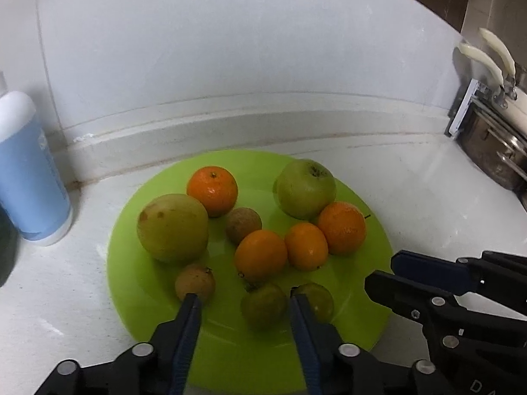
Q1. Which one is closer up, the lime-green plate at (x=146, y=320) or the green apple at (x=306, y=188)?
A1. The lime-green plate sits closer.

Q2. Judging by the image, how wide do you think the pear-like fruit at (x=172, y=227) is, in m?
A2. Something like 0.047 metres.

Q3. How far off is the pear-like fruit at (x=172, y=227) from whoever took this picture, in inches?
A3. The pear-like fruit at (x=172, y=227) sits about 6.1 inches away.

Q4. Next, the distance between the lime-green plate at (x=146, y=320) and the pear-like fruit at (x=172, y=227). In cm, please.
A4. It's about 5.9 centimetres.

